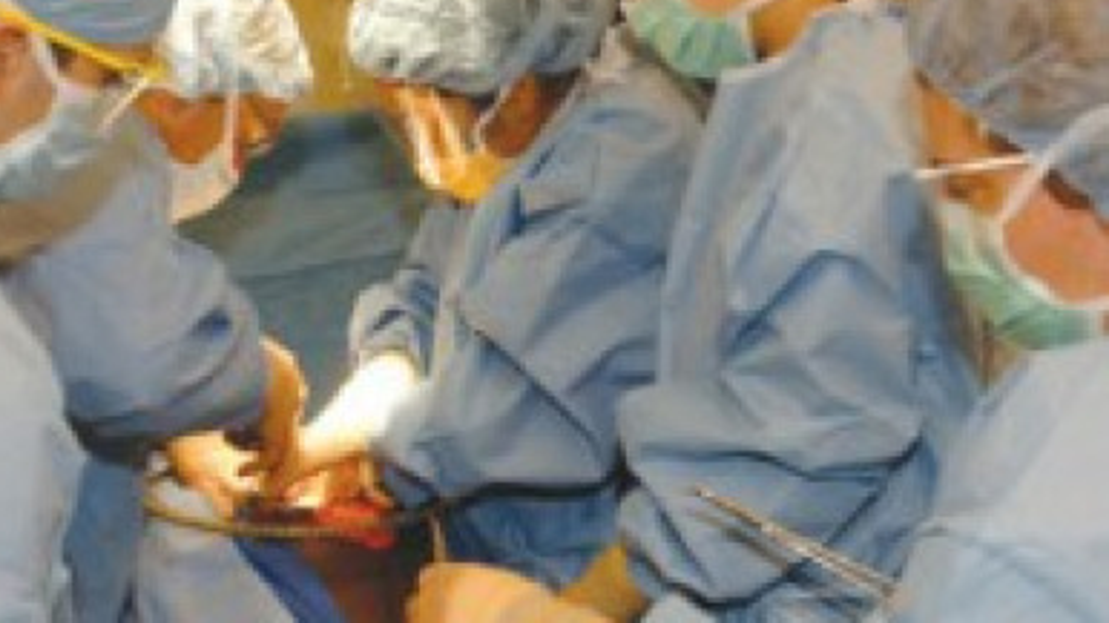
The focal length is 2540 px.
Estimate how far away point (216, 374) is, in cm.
197.4
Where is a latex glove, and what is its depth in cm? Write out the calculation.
Pixel: (349, 420)
Edges: (268, 492), (409, 360)
Span in the image = sqrt((409 - 268)**2 + (492 - 360)**2) = 193 px
Physical span ~ 18.2 cm
Distance from the camera = focal length * physical span / span in the image = 2540 * 18.2 / 193 = 239.5 cm
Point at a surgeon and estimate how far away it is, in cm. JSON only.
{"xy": [512, 239], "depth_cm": 216.8}
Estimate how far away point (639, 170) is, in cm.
211.1
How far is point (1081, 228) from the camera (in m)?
1.64
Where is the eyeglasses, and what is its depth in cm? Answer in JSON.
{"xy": [64, 38], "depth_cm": 169.9}
